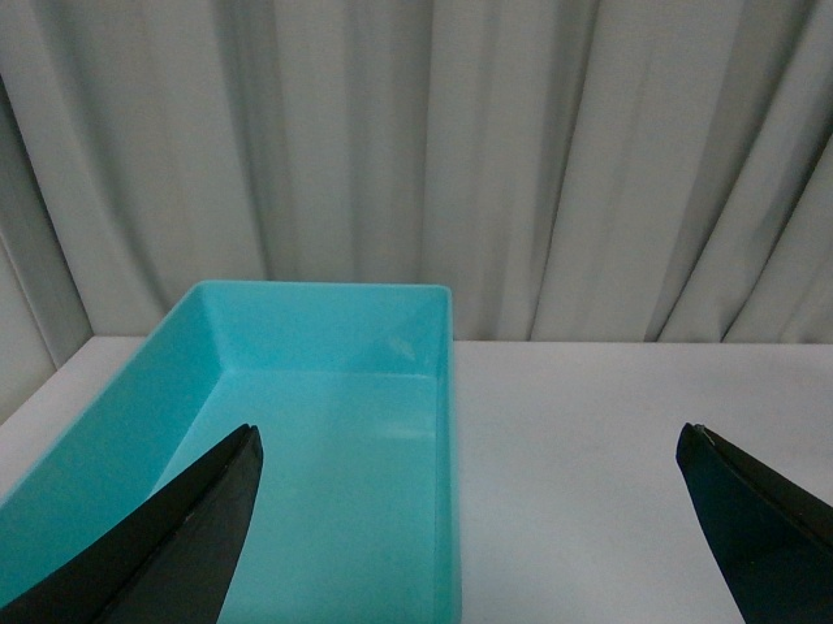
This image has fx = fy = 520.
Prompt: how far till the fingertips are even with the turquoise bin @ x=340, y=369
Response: ~349 mm

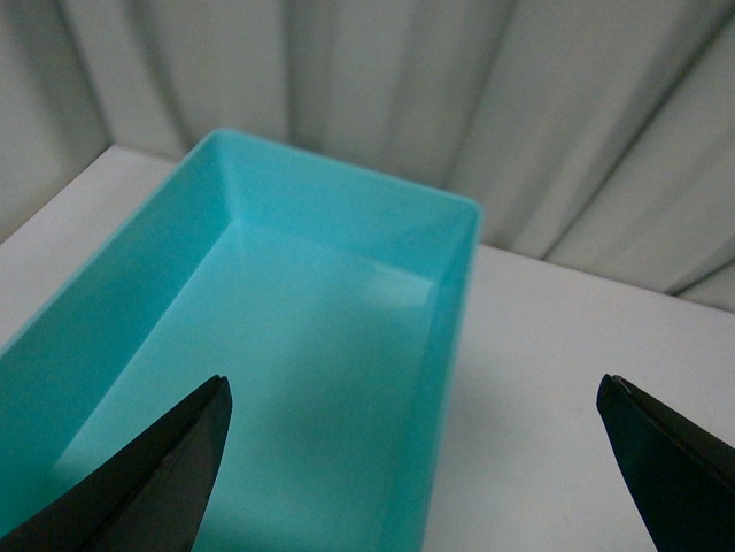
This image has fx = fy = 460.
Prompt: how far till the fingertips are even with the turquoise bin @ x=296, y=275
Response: ~299 mm

